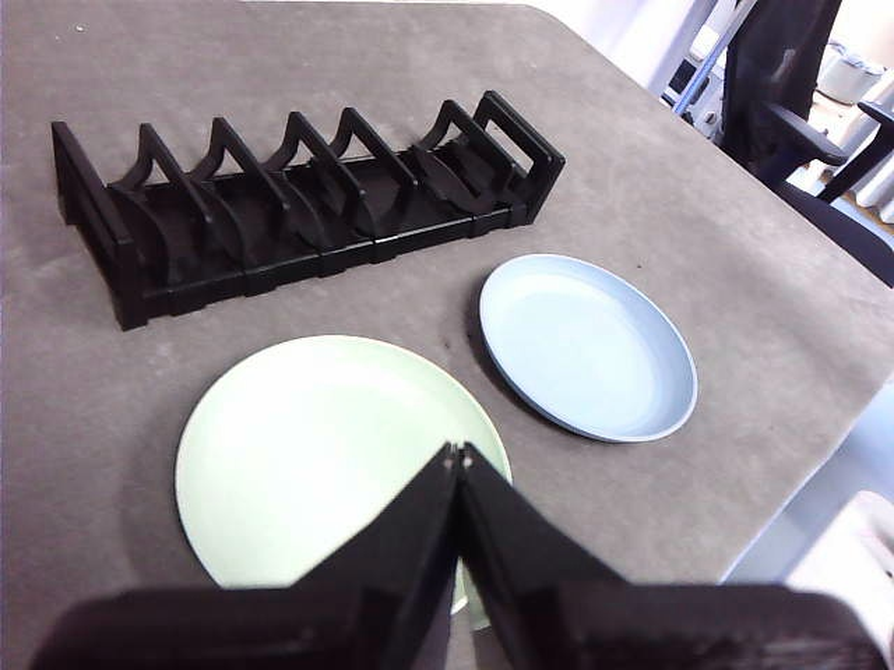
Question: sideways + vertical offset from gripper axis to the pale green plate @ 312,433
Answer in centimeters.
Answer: 9.4 left / 13.0 down

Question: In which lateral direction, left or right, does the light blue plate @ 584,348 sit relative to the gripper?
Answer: right

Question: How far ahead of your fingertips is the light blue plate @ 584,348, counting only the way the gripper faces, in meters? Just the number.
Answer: 0.404

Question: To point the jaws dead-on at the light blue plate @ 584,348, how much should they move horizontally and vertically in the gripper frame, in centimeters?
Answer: 11.2 right / 13.3 down

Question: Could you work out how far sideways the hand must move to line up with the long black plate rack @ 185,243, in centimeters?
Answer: 19.1 left

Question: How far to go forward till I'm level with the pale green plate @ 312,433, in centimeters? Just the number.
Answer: 24.5

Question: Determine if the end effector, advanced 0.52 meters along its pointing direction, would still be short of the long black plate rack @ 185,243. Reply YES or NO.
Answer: NO

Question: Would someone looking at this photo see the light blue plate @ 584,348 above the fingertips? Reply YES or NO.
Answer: YES

